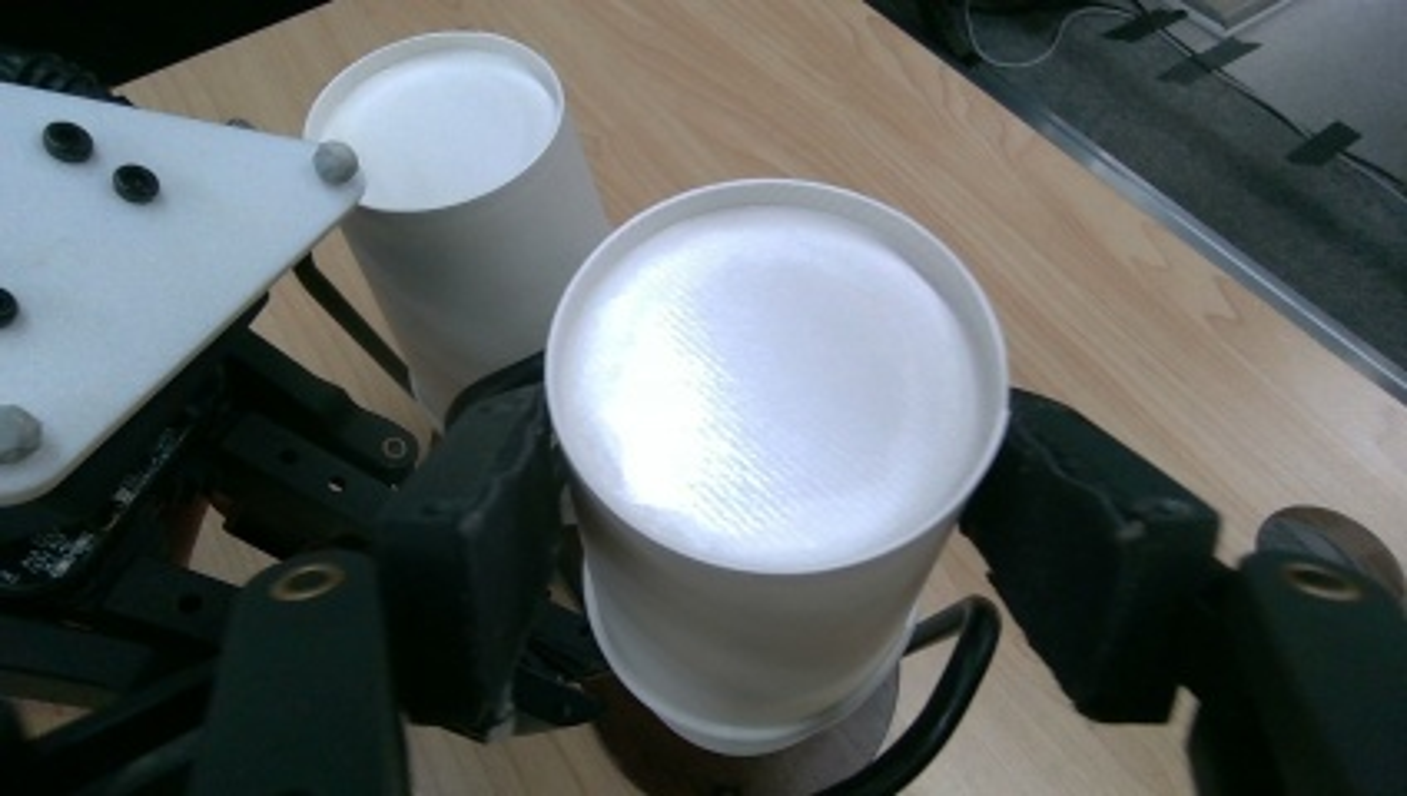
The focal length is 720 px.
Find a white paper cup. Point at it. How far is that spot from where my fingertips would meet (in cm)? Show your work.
Where the fingertips would meet: pixel (759, 439), depth ≈ 11.2 cm
White paper cup: pixel (778, 356), depth ≈ 8.8 cm
Ahead = object depth − fingertip depth = 8.8 − 11.2 = -2.4 cm
Right of the fingertips ≈ 0.0 cm
Down from the fingertips ≈ -1.2 cm
Straight-line distance = √(ahead² + right² + down²) = √((-2.4)² + 0.0² + (-1.2)²) = 2.7 cm
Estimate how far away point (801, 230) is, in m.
0.10
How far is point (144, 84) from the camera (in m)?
0.41
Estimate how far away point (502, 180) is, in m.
0.15
